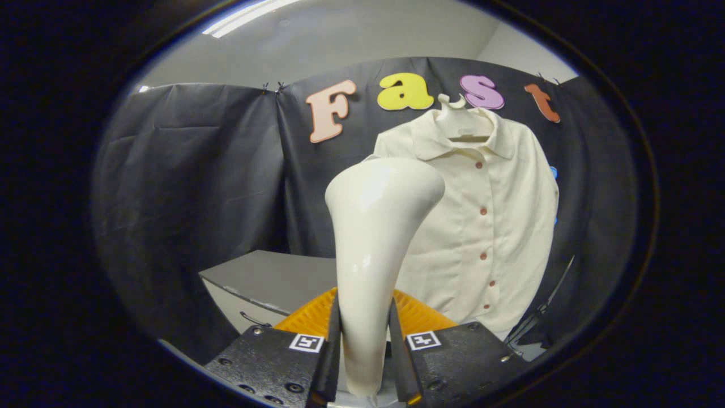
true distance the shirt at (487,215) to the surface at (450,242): 9.0 cm.
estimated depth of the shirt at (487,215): 28.3 cm.
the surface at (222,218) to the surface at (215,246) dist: 14.0 cm.
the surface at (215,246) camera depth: 57.0 cm.
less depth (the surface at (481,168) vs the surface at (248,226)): The surface at (481,168).
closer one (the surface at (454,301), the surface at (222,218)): The surface at (454,301).
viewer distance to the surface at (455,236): 30.1 cm.
